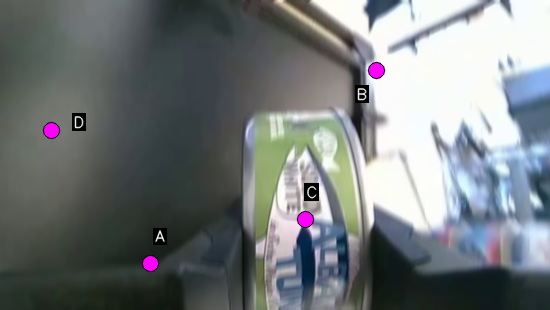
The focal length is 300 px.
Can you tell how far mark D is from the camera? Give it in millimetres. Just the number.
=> 295
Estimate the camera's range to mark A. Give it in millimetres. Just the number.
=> 329
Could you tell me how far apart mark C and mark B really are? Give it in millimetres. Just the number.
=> 682
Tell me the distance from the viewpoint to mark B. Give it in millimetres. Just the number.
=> 688
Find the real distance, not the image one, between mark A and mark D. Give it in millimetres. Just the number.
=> 169
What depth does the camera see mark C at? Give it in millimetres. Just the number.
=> 77
